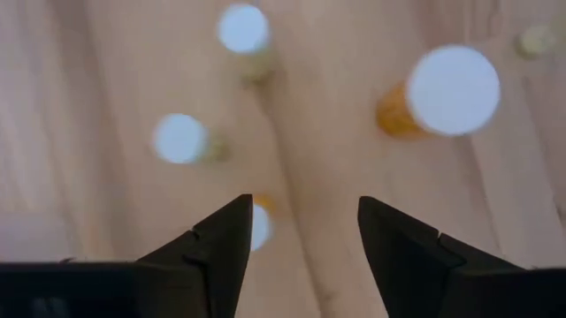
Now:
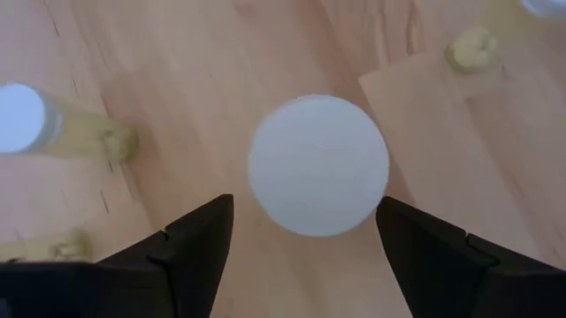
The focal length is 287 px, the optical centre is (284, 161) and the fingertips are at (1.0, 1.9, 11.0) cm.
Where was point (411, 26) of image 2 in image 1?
[493, 15]
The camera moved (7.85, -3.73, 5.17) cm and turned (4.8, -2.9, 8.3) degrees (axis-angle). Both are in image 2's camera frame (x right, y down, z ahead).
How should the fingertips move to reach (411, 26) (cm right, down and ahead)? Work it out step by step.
In image 1: (493, 15)
Lens distortion: small
Corrected for the turn = (493, 15) rotated by (-4.8, 2.9, -8.3) degrees = (485, 10)
Parallax in x = 485 − 411 = 74 px
Pixels from centre = 485 − 284 = 201 px
Depth = (focal length × move right − pixels from centre × move ahead) ÷ parallax = (287 × 7.85 − 201 × 5.17) ÷ 74 = (2252.95 − 1039.17) ÷ 74 = 1213.78 ÷ 74 = 16.4 cm
Right of the camera = (x − centre x) × depth ÷ focal length = (411 − 284) × 16.4 ÷ 287 = 7.3 cm
Down from the camera = (y − centre y) × depth ÷ focal length = (26 − 161) × 16.4 ÷ 287 = -7.7 cm
From the fingertips = (right, down, depth) − fingertips = (7.3, -7.7, 16.4) − (1.0, 1.9, 11.0) = (6.3, -9.6, 5.4) cm
Between the fingers? no
